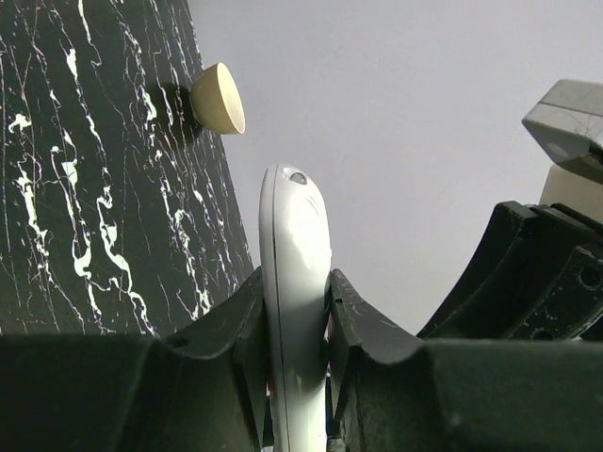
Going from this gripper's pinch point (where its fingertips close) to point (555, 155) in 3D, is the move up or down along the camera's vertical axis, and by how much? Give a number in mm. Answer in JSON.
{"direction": "up", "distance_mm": 54}

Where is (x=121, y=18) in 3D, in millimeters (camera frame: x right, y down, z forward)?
(-214, -249, 428)

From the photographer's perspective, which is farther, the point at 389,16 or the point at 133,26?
the point at 389,16

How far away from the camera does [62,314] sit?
0.254 meters

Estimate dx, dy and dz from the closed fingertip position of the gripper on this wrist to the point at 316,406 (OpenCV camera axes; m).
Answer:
(0.006, 0.033, -0.041)

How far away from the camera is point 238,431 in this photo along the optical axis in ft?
0.227

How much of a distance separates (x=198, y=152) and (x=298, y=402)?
1.729 feet

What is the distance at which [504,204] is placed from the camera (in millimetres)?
188

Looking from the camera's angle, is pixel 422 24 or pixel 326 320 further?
pixel 422 24

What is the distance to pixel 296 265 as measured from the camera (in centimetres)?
10.0

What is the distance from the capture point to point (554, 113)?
151mm

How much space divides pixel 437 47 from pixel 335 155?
28.6 cm

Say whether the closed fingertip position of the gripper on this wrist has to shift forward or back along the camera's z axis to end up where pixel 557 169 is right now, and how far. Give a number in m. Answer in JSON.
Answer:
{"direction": "forward", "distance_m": 0.037}

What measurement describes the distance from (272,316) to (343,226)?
2.183 ft

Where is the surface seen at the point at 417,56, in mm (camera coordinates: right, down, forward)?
(226, -339, 717)

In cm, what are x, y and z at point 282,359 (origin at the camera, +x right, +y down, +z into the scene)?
(-0.6, 3.7, 10.3)

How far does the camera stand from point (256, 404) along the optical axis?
0.082 m

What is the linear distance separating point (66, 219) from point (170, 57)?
369mm

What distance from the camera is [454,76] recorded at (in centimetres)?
71.1

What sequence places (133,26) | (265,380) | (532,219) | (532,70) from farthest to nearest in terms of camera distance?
(532,70) > (133,26) > (532,219) > (265,380)

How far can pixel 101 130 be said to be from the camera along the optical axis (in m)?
0.344

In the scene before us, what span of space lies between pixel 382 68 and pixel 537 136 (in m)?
0.628

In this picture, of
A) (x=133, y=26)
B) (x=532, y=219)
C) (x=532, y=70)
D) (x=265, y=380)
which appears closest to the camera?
(x=265, y=380)

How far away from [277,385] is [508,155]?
0.754 meters

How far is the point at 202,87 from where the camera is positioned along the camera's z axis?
564 mm

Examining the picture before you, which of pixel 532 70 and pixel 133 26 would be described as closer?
pixel 133 26

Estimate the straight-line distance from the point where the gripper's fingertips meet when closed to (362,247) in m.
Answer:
0.624
